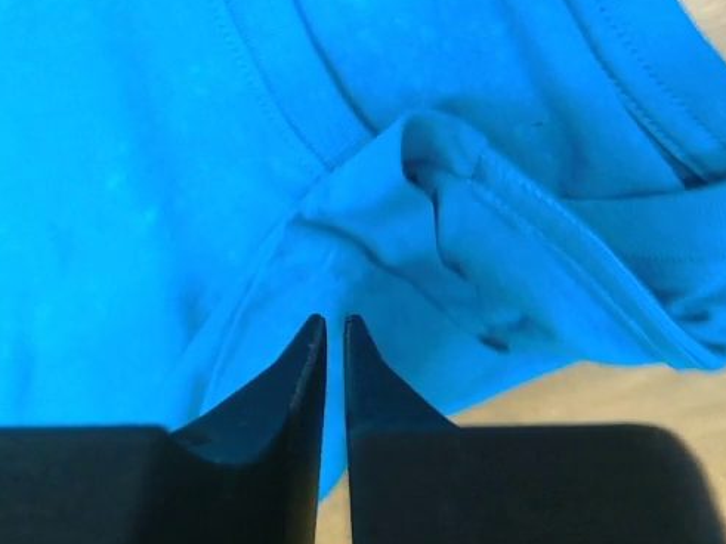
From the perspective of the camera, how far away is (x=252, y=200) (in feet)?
0.54

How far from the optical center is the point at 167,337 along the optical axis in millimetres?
187

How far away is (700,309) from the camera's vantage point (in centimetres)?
13.5

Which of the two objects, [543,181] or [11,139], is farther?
[11,139]

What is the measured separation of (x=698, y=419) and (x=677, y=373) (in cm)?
1.6

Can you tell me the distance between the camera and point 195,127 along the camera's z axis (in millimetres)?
160

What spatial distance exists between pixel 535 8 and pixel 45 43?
133 mm

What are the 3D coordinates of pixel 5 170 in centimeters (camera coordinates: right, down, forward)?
(-11.0, -3.1, 17.5)

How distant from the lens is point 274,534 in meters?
0.06

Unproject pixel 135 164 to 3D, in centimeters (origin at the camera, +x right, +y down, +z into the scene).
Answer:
(-6.6, -3.1, 16.7)

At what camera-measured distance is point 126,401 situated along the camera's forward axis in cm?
19.9

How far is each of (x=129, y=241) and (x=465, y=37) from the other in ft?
0.37

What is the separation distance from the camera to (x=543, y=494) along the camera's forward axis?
3.2 centimetres

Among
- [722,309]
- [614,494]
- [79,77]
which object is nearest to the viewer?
[614,494]

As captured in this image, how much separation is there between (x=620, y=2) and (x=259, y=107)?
92 mm

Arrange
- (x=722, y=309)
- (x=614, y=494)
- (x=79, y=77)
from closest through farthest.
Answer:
(x=614, y=494) → (x=722, y=309) → (x=79, y=77)

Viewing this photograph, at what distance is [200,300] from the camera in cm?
18.0

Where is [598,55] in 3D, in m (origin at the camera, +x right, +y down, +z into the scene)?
(0.055, -0.051, 0.135)

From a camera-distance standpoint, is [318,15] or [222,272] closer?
[318,15]

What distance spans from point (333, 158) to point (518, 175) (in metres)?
0.05

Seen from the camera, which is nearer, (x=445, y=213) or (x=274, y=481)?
(x=274, y=481)

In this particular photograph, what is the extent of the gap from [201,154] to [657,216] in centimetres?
11.9

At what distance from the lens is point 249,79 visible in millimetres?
153
